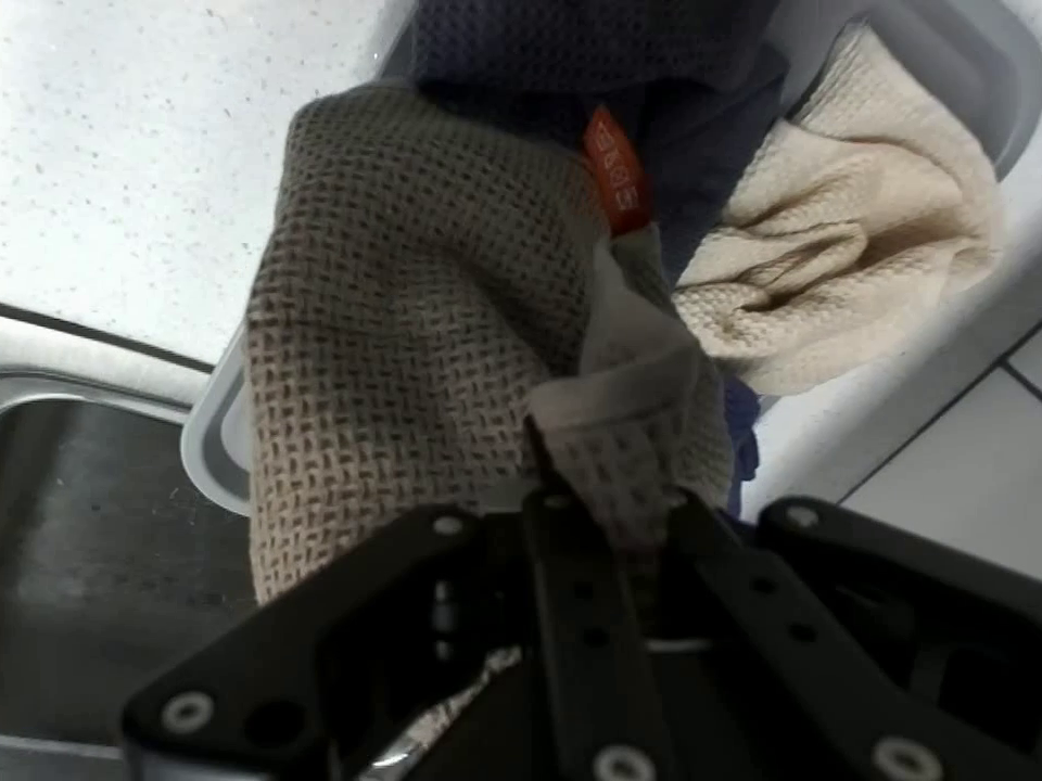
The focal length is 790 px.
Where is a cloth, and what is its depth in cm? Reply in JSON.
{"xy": [855, 237], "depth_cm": 39.6}
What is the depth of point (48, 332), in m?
0.396
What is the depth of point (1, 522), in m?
0.620
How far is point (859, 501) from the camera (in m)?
0.566
